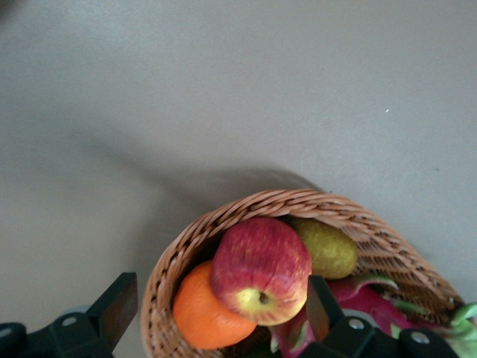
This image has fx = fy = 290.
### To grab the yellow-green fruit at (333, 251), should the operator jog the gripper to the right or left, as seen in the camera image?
right

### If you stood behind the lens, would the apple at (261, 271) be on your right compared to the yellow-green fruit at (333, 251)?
no

